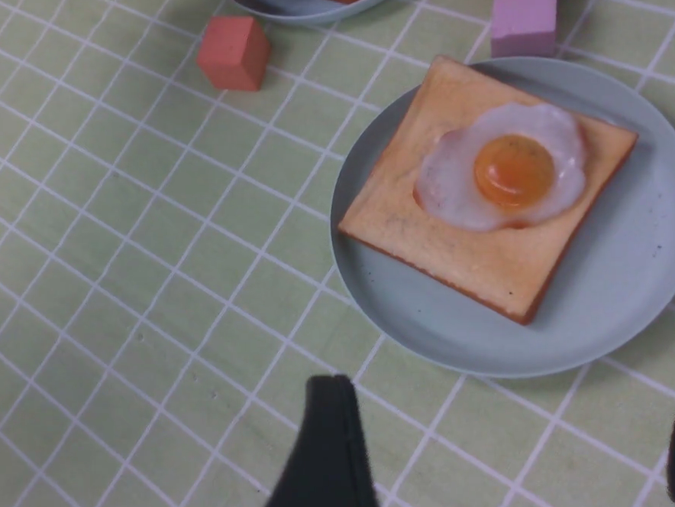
Let me know whether the coral cube at (233, 55) exceeds 3 inches in width. (yes/no)
Answer: no
Now find how far the toast at (497, 265) is from the coral cube at (233, 55). (Unit: inches) Reply in plain English.
Answer: approx 8.7 inches
As seen in the photo, which lies farther from the camera: the coral cube at (233, 55) or the plate at (626, 261)? Reply in plain English.
Answer: The coral cube is deeper.
